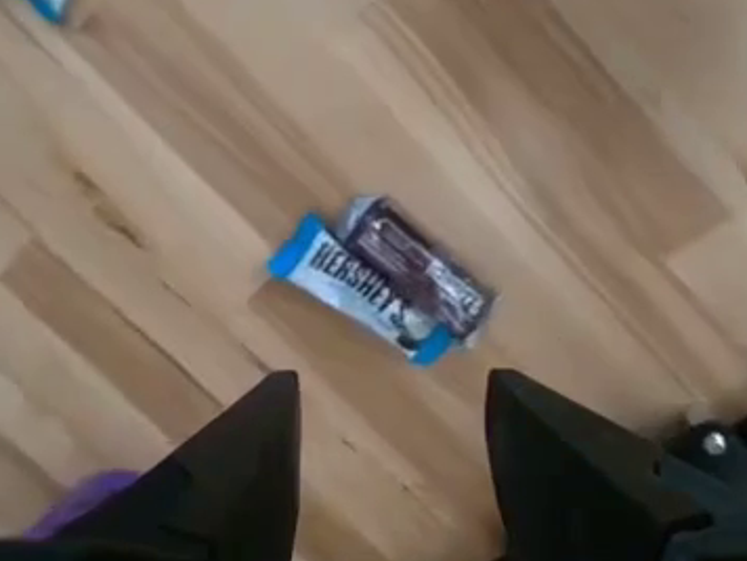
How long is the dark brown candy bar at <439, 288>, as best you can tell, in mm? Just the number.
80
